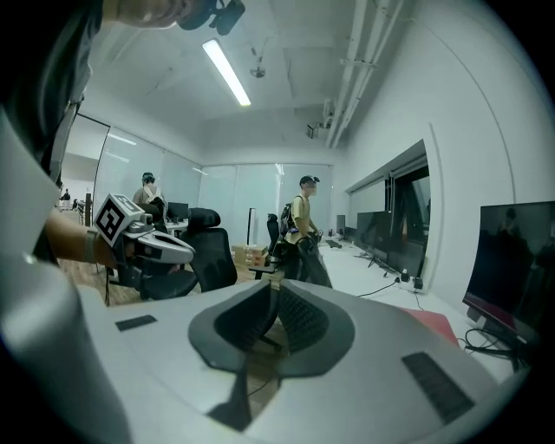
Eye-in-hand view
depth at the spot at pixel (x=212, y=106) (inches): 101.5
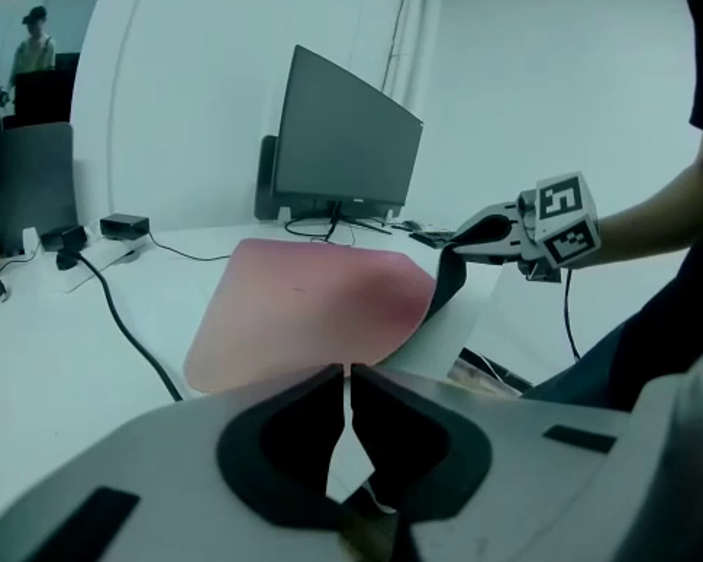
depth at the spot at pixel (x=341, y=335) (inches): 11.0
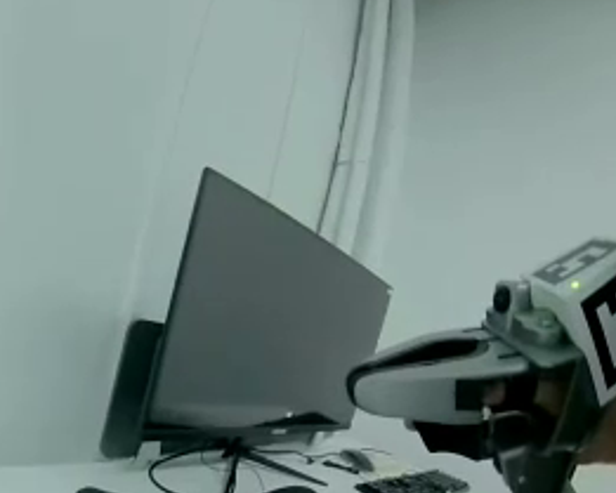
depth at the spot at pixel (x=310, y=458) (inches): 32.1
